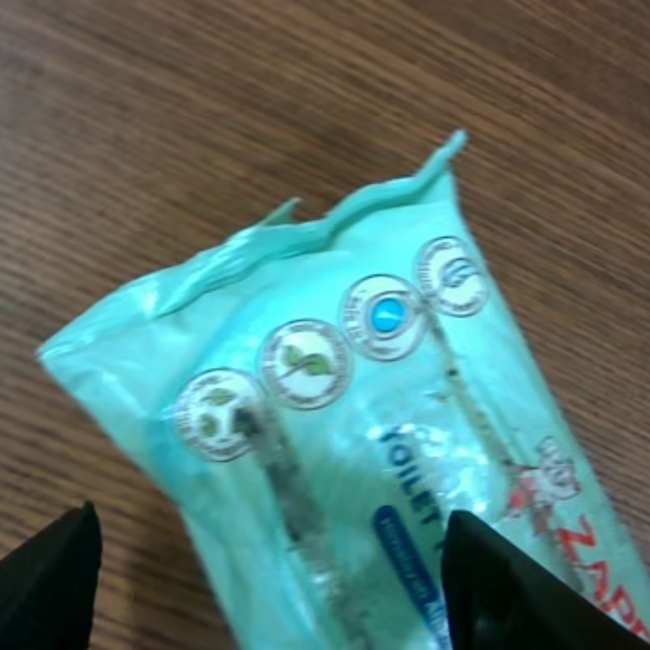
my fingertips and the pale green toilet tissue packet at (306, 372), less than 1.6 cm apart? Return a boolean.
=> False
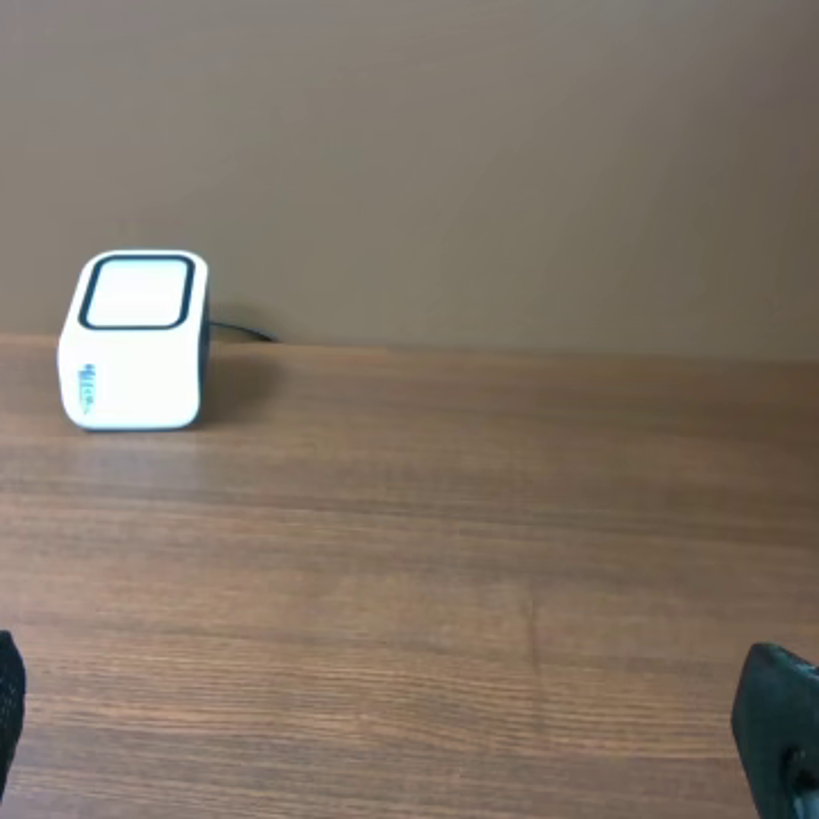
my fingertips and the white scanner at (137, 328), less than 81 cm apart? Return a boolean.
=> True
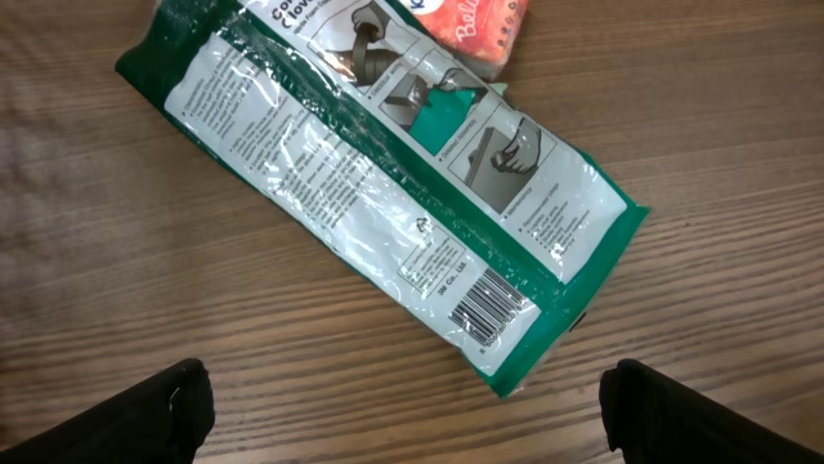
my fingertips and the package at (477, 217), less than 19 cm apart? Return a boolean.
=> True
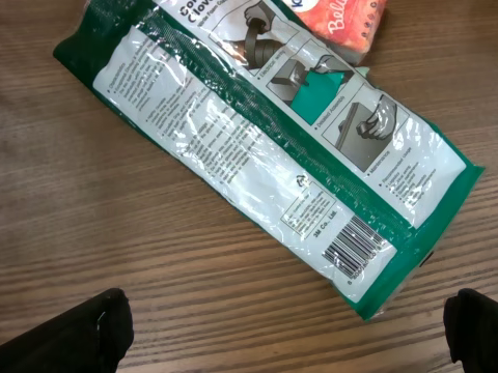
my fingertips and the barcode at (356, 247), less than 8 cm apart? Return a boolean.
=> False
